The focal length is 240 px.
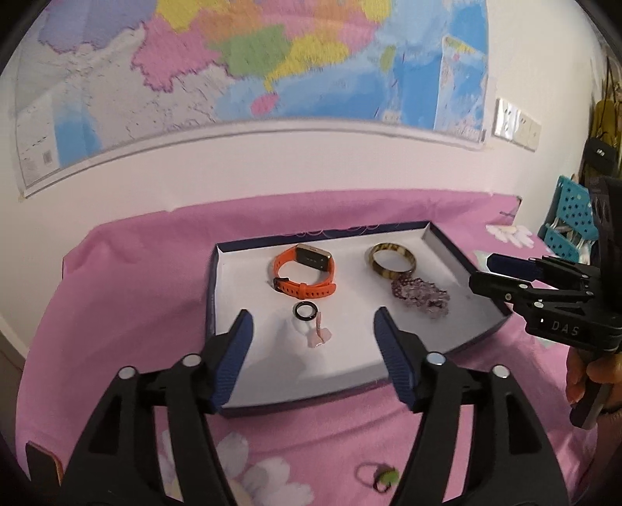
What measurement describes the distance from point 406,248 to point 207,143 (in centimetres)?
31.2

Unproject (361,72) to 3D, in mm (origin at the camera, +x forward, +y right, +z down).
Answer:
(264, 69, -250)

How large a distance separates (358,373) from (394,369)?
0.113 m

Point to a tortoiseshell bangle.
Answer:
(391, 261)

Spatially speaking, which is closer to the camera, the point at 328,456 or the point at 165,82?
the point at 328,456

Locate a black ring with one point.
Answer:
(305,310)

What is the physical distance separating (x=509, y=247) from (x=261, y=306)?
0.443 metres

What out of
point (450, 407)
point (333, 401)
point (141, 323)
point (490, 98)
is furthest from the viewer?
point (490, 98)

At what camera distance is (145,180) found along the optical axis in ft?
0.914

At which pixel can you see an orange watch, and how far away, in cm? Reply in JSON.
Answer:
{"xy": [305, 273], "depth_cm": 27.5}

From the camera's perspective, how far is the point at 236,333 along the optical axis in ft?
0.313

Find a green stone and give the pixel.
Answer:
[383,477]

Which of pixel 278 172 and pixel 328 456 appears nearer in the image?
pixel 328 456

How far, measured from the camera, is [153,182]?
0.936ft

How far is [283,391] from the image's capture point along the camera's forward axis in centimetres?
16.7

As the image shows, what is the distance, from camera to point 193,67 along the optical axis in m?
0.209

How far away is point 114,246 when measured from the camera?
28.6 cm

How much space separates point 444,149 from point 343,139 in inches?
8.10

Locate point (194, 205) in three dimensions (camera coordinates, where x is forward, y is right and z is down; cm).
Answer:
(31.8, -17.3, -6.7)

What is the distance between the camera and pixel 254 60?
0.226 meters

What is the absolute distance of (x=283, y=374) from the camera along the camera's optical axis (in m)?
0.179
